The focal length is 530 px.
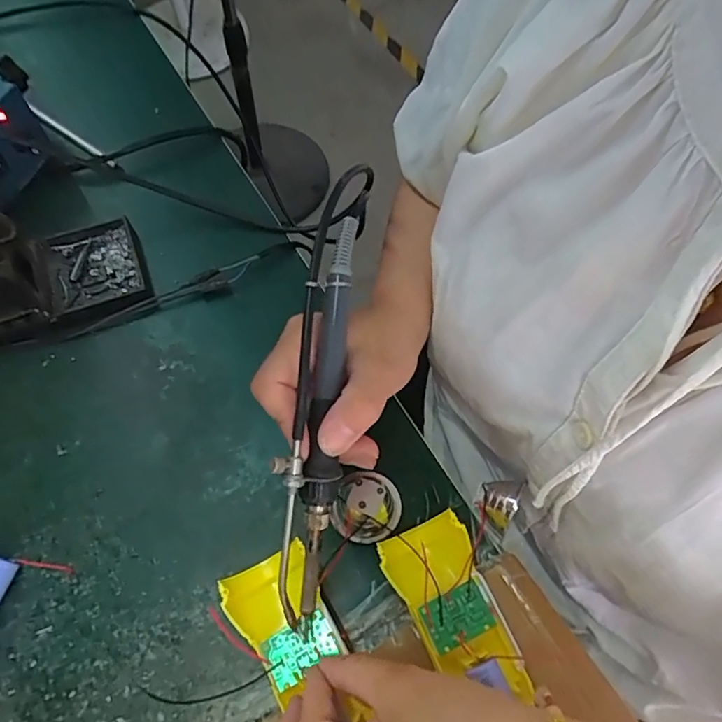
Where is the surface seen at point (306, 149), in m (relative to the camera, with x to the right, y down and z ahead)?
(-0.130, -0.500, 1.248)

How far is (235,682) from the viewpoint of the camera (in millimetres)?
285

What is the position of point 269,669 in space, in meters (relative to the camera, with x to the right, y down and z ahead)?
(-0.046, 0.155, 0.265)

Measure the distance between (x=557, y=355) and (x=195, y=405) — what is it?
23.2cm

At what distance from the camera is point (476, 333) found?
0.283 m

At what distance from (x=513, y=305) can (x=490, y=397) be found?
0.057m

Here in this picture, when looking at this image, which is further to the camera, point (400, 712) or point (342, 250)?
point (342, 250)

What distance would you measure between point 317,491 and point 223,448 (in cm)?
11.0

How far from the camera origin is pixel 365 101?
138.1 centimetres

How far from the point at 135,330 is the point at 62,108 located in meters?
0.427

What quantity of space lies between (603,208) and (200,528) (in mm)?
276

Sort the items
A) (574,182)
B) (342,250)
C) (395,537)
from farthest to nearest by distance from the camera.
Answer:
1. (395,537)
2. (342,250)
3. (574,182)

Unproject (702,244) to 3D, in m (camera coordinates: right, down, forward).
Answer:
(0.122, -0.042, 0.189)

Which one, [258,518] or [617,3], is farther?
[258,518]

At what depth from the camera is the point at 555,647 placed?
0.965 feet

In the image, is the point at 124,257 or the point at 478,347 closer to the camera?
the point at 478,347

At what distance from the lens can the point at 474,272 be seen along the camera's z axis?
0.928 ft

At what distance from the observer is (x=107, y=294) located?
1.243 ft

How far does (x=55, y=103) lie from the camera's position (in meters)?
0.619

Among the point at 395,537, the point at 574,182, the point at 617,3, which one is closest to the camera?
the point at 617,3

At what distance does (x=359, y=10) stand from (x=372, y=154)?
0.336 m

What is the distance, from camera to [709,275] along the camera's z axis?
18.3cm

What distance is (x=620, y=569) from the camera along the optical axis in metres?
0.260
